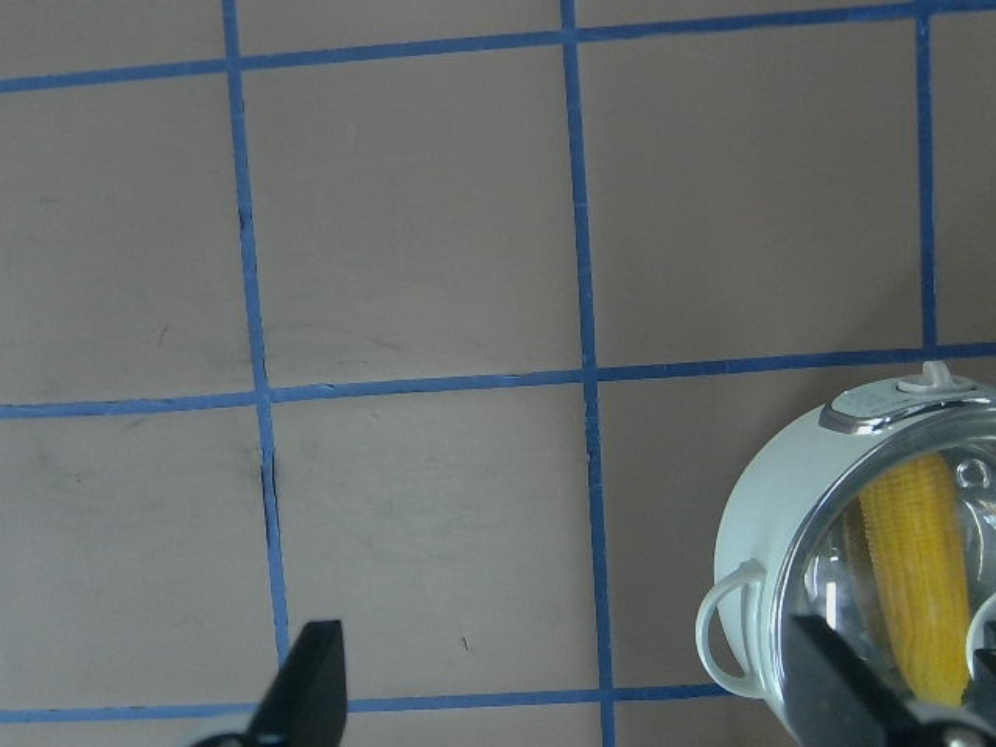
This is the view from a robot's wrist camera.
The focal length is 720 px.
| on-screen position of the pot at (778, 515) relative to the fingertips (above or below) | Above. |
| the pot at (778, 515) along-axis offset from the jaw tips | 10 in. |
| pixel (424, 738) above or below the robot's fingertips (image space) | Below. |
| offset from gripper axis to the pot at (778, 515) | 6 in right / 2 in down. |
